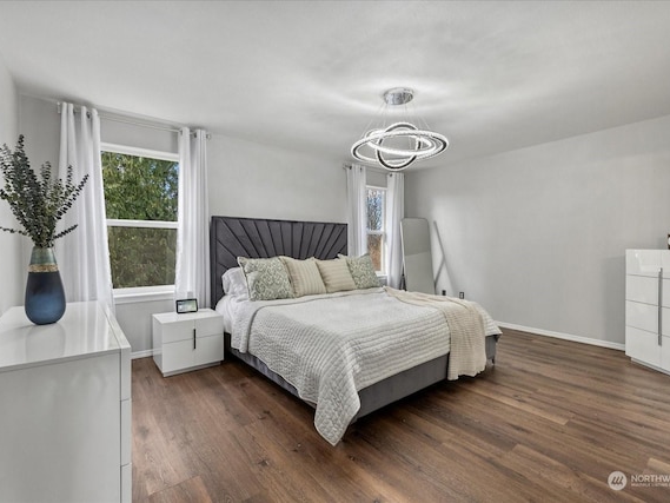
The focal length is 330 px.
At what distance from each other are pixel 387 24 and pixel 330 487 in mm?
2508

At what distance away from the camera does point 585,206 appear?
404 centimetres

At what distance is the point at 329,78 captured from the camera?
252 centimetres

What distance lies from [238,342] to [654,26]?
12.0ft

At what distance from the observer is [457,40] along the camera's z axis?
2075 mm

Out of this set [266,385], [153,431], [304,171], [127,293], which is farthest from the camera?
[304,171]

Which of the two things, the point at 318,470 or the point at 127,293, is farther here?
the point at 127,293

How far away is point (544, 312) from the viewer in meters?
4.38

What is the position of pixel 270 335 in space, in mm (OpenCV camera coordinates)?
(-520, 665, 2598)

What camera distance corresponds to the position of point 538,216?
4.41 metres

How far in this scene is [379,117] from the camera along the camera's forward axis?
3.35 m

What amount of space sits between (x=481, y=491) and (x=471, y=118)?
3144mm

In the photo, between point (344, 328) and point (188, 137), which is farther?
point (188, 137)

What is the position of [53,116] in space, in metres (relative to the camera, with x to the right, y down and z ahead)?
(-2.54, -1.22, 2.87)

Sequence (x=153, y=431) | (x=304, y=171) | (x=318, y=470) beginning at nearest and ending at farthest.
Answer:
1. (x=318, y=470)
2. (x=153, y=431)
3. (x=304, y=171)

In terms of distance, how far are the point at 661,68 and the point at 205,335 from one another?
13.9 feet

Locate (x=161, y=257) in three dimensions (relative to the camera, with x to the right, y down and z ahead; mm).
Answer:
(-1919, 64, 3566)

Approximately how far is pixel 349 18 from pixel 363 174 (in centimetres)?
343

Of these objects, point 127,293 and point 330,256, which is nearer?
point 127,293

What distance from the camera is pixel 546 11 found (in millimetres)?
1837

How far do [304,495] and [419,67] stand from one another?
8.90 feet

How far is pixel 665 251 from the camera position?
310cm

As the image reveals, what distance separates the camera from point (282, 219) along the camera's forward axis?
438 centimetres
